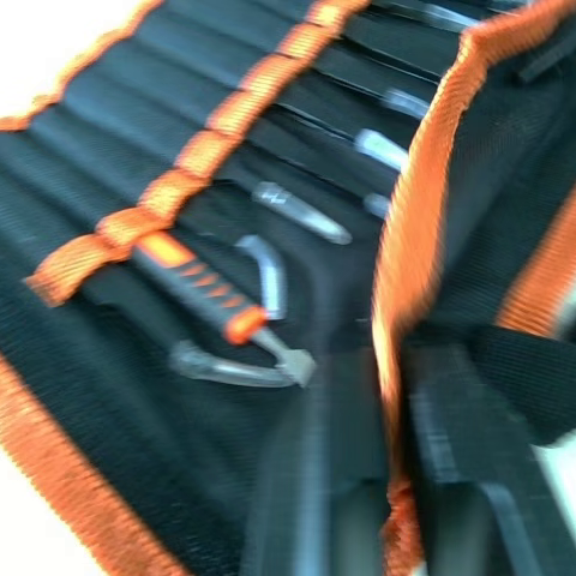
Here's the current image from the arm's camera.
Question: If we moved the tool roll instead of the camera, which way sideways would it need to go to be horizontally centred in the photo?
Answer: right

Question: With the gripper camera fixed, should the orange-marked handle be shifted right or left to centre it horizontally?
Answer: right

